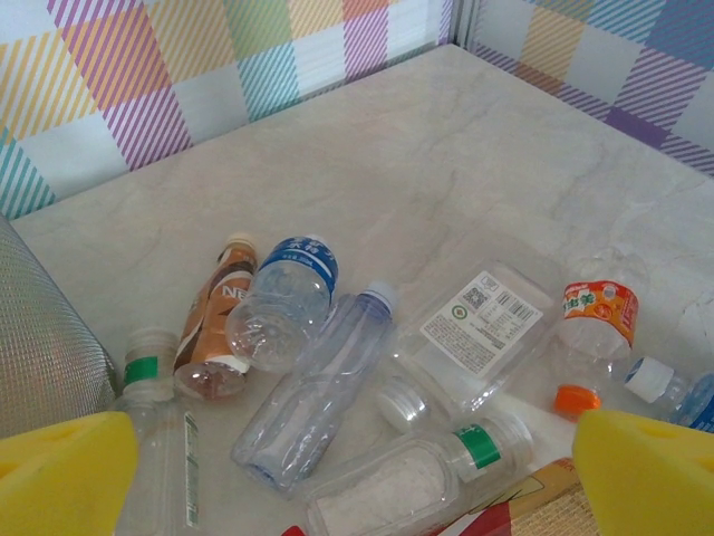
If the blue-labelled bottle at column 292, row 285 were turned to face away from the white label at column 480, row 324, which way would it face in the image, right or left? Answer in JSON. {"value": "left"}
Between the orange-labelled bottle at column 597, row 313 and the image centre, which has the smaller pixel x-coordinate, the object or the centre? Answer in JSON. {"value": "the centre"}
From which side of the photo should a sideways-moving cover start so that the white label at column 480, row 324 stays visible longer than the orange-labelled bottle at column 597, row 313, left or right? Answer in JSON. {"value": "right"}
